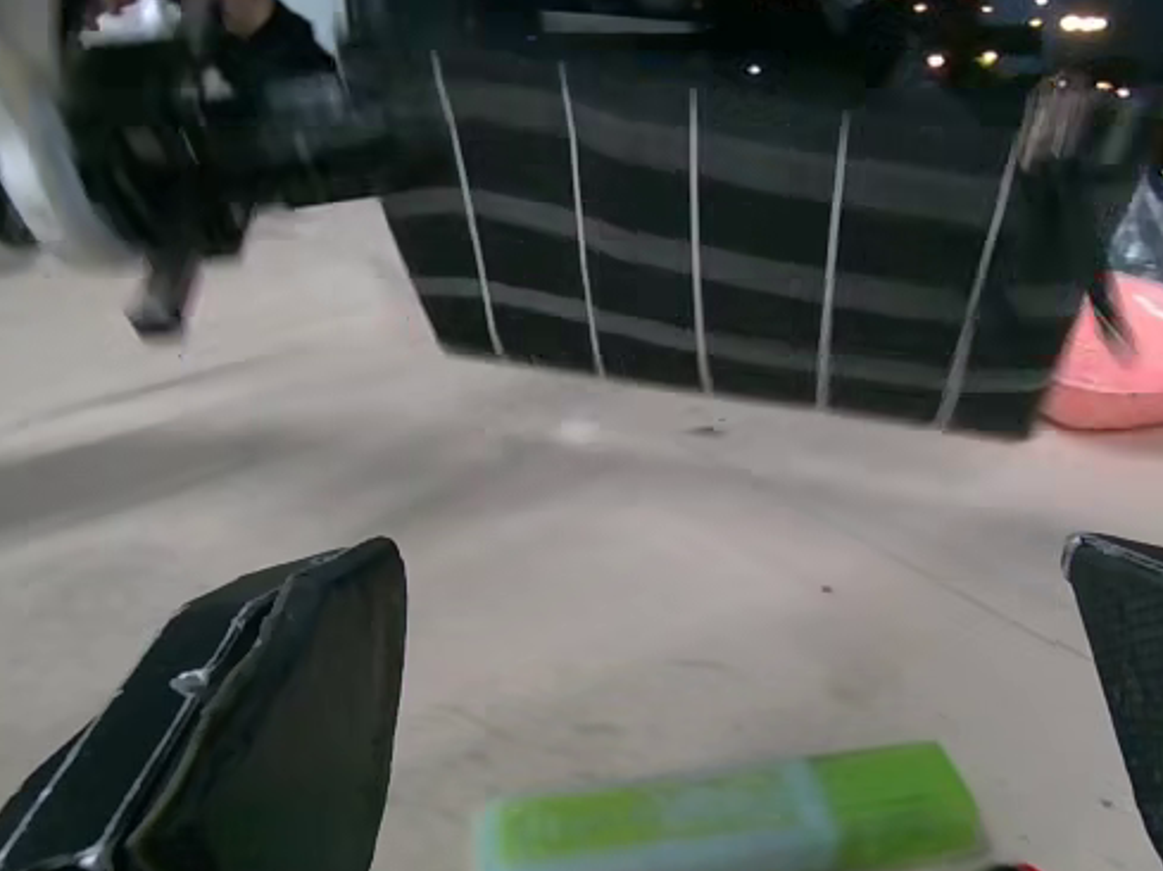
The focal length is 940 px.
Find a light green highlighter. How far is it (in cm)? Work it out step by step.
Pixel: (805, 819)
Endpoints: (477, 865), (972, 798)
Apparent span = sqrt((972 - 477)^2 + (865 - 798)^2) = 500 px
Real span ≈ 10.9 cm
Depth = focal length * real span / apparent span = 940 * 10.9 / 500 = 20.5 cm
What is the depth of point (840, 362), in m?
0.278
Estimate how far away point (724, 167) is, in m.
0.243
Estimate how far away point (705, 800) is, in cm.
20.8
